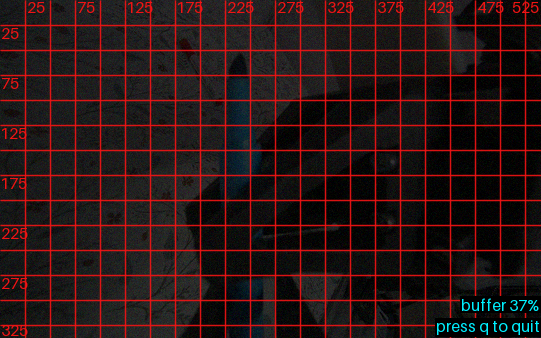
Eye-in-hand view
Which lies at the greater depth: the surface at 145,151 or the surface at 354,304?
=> surface at 354,304
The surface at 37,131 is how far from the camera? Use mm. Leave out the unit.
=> 198
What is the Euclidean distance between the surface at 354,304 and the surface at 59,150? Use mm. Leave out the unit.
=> 495
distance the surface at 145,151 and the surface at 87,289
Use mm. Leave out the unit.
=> 150
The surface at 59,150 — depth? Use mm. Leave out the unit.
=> 202
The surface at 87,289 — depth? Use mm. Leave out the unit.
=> 172
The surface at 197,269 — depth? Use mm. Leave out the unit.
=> 231
